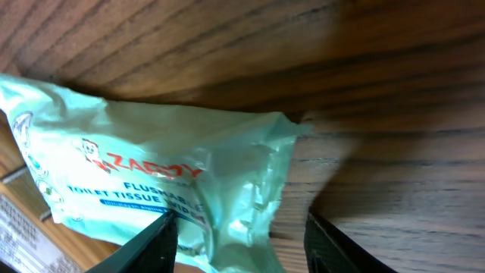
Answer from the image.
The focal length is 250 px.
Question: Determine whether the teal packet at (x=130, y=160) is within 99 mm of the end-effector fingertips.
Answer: yes

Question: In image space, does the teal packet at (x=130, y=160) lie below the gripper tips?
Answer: no

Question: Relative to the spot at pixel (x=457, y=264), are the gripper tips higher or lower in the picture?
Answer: higher

